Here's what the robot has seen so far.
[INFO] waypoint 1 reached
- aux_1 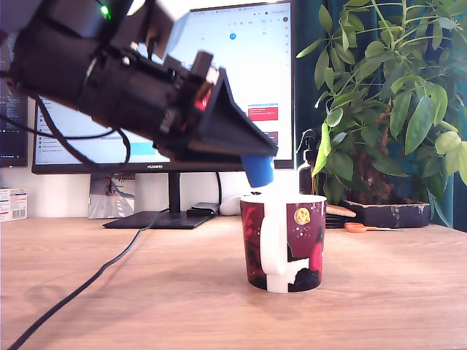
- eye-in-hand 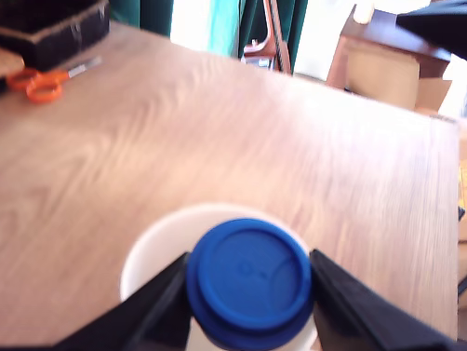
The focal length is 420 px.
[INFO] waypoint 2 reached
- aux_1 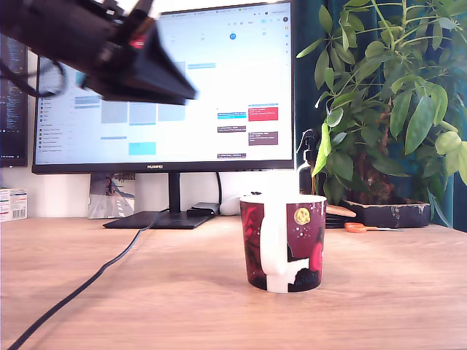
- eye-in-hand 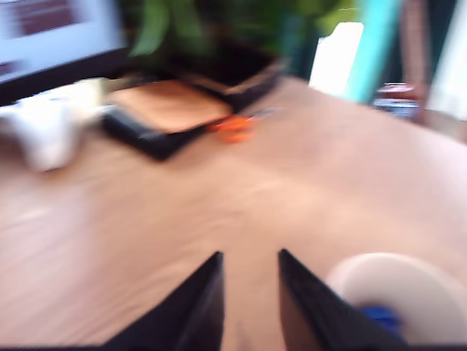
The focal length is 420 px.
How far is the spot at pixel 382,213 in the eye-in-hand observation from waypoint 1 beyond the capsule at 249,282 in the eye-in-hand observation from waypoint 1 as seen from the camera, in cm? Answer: Around 22.8 centimeters.
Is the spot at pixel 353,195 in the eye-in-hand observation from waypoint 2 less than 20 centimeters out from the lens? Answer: No.
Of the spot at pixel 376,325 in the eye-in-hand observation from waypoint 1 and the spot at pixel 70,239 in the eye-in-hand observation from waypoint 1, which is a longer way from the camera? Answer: The spot at pixel 70,239 in the eye-in-hand observation from waypoint 1.
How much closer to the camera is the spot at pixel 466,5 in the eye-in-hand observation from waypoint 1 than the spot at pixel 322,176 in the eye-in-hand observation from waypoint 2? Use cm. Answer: 17.3 centimeters.
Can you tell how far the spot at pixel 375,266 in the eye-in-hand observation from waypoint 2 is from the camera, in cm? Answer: Around 27.4 centimeters.
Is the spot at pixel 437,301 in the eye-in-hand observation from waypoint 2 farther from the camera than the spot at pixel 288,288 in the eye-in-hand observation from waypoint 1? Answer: Yes.
